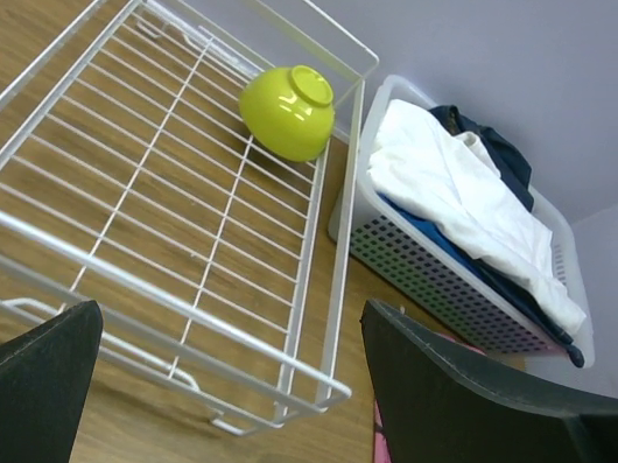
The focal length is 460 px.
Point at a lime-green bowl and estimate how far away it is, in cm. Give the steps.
Position in the image: (287, 112)
Endpoints: (243, 117), (334, 111)
Apparent span = sqrt((334 - 243)**2 + (117 - 111)**2) = 91 px
Physical span ~ 9.7 cm
Distance = focal length * physical span / apparent span = 460 * 9.7 / 91 = 49.0 cm
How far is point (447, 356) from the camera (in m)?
0.095
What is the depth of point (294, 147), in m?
0.474
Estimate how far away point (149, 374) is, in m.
0.299
